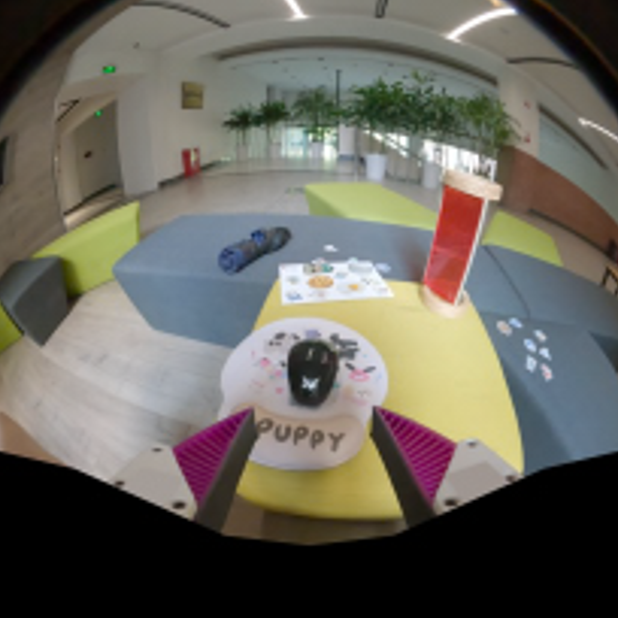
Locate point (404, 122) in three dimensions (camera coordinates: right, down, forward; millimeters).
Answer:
(1360, -2645, 2887)

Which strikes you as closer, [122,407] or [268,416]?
[268,416]

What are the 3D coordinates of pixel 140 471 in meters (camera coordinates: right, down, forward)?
(-0.065, 0.063, 0.071)

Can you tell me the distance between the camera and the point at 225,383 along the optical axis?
33.6 cm

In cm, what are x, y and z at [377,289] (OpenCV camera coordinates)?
(13.4, -3.9, 50.8)

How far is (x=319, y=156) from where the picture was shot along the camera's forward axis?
5.37 m

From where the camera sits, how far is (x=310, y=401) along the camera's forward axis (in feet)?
0.98

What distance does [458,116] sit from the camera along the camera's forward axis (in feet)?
8.62

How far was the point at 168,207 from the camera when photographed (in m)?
2.79

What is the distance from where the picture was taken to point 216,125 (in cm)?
473.6

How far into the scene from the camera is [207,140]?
15.405 ft

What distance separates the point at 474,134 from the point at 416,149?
4.006 feet

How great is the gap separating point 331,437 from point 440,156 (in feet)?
16.62

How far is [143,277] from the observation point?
72.3cm

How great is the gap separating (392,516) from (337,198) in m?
1.24

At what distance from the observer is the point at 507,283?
25.45 inches

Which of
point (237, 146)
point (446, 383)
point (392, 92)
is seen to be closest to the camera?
point (446, 383)

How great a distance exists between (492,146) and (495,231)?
142.28 inches

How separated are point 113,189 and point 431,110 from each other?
265.28 inches

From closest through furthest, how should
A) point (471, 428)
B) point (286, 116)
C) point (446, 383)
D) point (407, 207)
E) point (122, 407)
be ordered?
point (471, 428) < point (446, 383) < point (122, 407) < point (407, 207) < point (286, 116)

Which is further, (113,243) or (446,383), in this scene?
(113,243)

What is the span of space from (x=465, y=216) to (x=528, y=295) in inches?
19.97

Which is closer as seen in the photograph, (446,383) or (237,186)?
(446,383)
